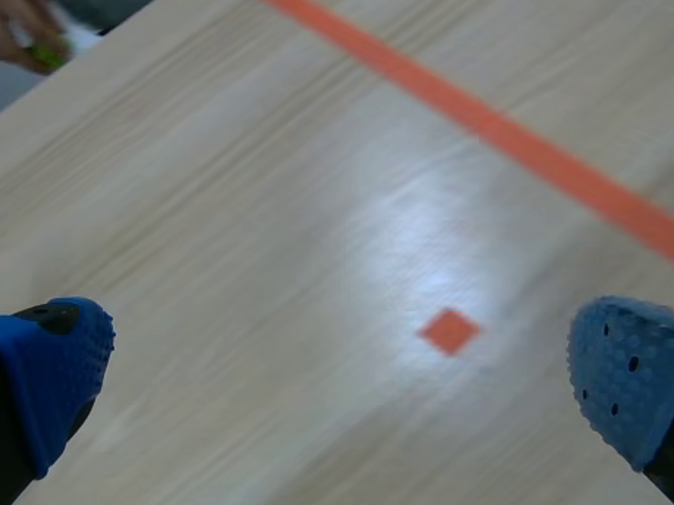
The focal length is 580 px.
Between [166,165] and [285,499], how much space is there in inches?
9.00

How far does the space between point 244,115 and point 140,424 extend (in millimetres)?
207

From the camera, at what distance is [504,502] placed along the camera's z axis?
0.228 m

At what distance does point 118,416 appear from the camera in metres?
0.288

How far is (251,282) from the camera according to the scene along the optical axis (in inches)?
12.30

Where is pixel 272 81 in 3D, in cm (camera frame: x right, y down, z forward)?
(-4.4, -11.3, 39.1)

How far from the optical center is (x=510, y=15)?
0.367 m

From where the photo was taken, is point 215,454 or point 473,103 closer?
point 215,454

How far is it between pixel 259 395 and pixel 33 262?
0.192 metres

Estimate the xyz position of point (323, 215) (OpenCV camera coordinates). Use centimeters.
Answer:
(-0.8, -2.0, 32.4)

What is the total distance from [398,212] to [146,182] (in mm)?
169

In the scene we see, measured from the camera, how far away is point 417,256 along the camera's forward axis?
0.296 m

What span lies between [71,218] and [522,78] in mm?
292

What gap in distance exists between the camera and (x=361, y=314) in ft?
0.940

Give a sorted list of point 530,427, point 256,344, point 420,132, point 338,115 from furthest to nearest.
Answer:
1. point 338,115
2. point 420,132
3. point 256,344
4. point 530,427

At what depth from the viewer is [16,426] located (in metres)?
0.083

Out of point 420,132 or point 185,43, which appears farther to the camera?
point 185,43

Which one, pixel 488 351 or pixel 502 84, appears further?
pixel 502 84

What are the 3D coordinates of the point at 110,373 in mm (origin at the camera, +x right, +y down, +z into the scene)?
(-124, 66, 304)

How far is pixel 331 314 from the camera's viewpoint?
11.44 inches

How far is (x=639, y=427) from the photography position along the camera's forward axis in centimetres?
9.2

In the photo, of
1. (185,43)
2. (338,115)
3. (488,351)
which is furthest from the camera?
(185,43)

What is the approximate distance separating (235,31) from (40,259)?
21.3 centimetres
